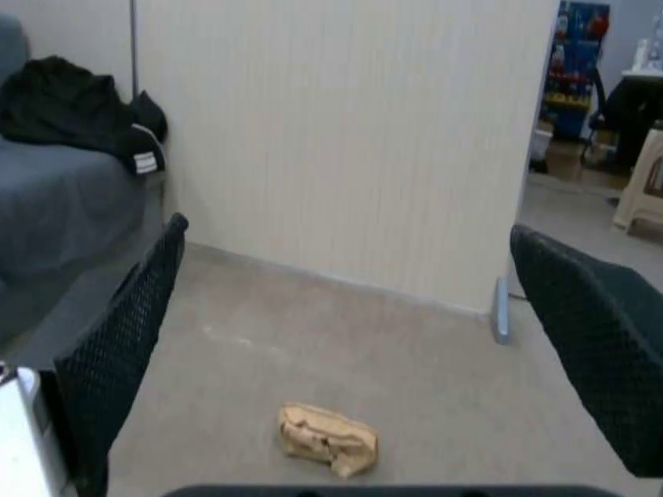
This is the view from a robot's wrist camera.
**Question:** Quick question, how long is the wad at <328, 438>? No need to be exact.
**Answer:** ~18 cm.

